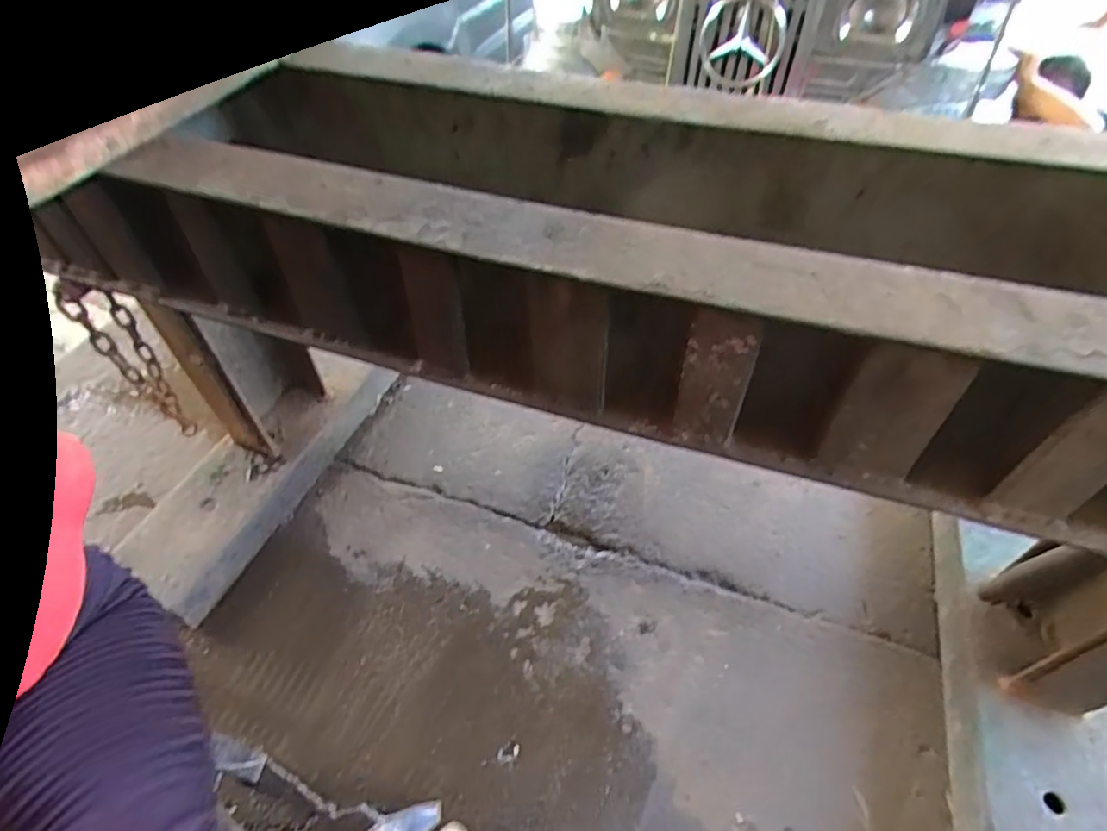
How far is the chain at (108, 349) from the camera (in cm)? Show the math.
Endpoints: (61, 279), (198, 430)
True size ≈ 22.5 cm
Apparent size = √((198 - 61)² + (430 - 279)²) = 204 px
Focal length ≈ 600 px
Distance from the camera = focal length × true size / apparent size = 600 × 22.5 / 204 = 66.2 cm
